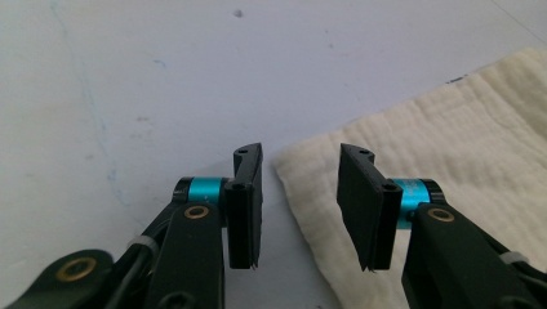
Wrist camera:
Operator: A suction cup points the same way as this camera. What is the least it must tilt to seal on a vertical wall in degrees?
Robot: 61°
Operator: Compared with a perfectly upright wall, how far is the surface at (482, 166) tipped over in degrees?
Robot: 90°
